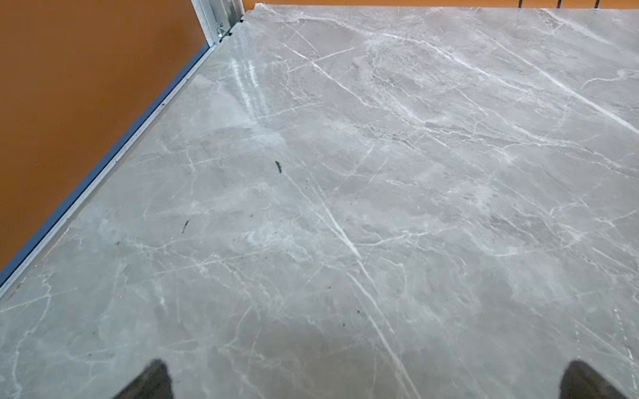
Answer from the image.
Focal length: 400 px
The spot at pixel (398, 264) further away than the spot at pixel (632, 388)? yes
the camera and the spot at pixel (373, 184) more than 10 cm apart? yes
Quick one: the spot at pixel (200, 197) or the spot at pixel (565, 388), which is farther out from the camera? the spot at pixel (200, 197)
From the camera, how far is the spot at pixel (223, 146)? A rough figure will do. 30 cm
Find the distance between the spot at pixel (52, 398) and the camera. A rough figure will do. 21 cm
